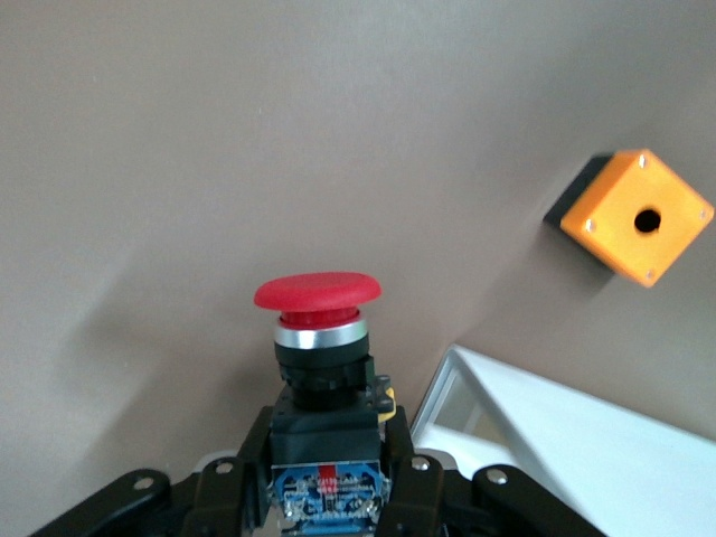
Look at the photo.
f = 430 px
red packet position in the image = Not visible
